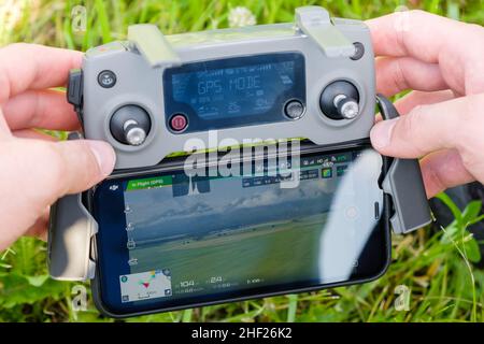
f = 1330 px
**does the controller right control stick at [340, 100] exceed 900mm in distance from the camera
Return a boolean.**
false

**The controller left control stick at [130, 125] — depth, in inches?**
25.4in

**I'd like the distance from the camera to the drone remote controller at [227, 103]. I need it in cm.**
65.6cm

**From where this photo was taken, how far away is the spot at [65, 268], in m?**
0.666m

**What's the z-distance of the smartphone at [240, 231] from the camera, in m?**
0.692m

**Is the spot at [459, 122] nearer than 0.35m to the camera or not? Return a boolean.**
false

